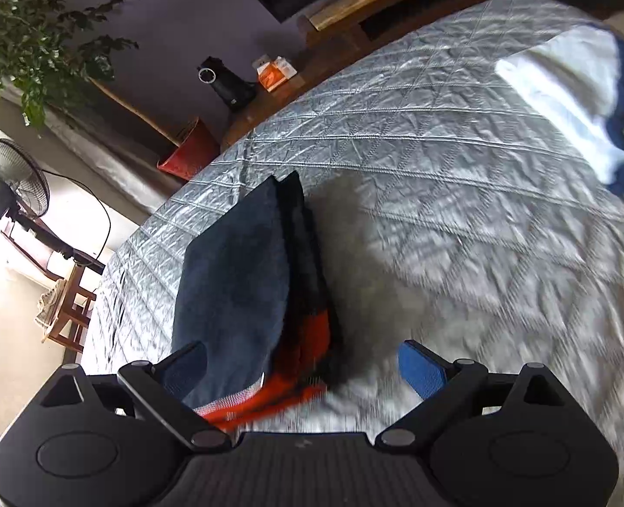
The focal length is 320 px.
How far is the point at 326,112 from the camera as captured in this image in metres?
0.453

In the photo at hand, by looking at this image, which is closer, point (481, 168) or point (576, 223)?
point (576, 223)

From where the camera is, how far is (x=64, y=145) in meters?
1.001

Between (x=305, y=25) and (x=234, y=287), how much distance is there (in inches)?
39.26

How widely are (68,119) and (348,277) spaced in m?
1.314

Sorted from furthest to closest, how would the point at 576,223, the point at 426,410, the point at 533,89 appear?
the point at 533,89
the point at 576,223
the point at 426,410

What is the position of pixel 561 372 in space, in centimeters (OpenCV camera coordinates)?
(15.1, 6.9, 14.1)

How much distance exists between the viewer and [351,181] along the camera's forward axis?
34.1 cm

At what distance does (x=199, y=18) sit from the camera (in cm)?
99.4

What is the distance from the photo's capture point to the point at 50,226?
1.133 meters

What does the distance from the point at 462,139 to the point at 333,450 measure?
30.5cm

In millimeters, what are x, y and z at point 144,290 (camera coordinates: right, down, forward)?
(-311, 66, 541)

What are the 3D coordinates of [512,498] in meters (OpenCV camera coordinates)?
(0.032, 0.038, 0.032)

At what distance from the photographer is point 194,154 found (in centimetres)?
107.6

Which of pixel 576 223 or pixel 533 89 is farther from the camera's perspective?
pixel 533 89

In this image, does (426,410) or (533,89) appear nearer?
(426,410)

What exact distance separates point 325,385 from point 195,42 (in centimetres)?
139.0

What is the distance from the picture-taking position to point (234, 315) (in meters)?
0.276

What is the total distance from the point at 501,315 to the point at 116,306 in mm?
695

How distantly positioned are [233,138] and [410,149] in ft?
2.800

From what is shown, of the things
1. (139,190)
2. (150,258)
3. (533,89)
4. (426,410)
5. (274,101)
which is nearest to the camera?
(426,410)

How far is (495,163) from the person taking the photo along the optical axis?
24.1cm

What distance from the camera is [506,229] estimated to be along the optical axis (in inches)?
8.25
